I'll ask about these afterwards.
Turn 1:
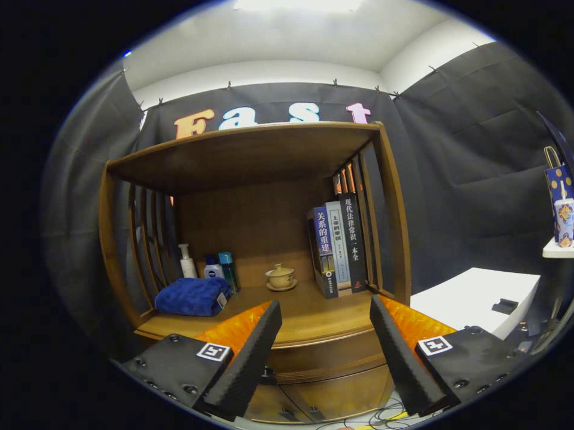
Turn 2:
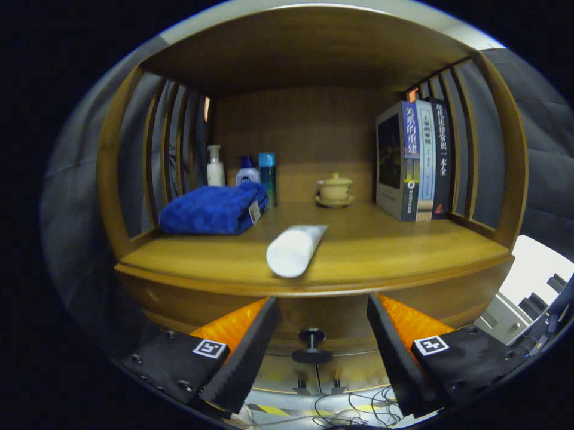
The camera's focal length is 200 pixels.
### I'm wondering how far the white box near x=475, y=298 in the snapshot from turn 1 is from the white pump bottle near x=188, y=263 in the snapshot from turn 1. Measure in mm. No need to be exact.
approx. 1018 mm

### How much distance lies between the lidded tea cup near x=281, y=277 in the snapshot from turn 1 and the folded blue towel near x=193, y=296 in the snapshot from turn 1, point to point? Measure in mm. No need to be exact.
approx. 271 mm

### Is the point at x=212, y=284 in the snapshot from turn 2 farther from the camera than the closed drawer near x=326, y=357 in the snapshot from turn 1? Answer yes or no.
no

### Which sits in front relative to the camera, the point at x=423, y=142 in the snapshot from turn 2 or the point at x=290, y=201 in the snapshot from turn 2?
the point at x=423, y=142 in the snapshot from turn 2

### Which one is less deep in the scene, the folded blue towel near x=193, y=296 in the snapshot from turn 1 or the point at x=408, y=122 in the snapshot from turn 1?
the folded blue towel near x=193, y=296 in the snapshot from turn 1

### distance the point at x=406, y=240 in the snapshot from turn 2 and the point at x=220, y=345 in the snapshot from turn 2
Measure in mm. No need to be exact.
approx. 265 mm

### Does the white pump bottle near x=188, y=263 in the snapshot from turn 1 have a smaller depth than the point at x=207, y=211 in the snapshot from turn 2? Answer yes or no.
no

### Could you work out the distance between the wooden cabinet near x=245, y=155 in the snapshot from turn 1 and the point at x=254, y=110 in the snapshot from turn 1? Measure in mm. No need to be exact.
approx. 1237 mm

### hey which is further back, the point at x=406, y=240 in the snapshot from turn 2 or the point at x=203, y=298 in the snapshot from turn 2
the point at x=406, y=240 in the snapshot from turn 2

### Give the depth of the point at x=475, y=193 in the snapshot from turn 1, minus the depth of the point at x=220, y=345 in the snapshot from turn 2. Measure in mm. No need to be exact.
729 mm

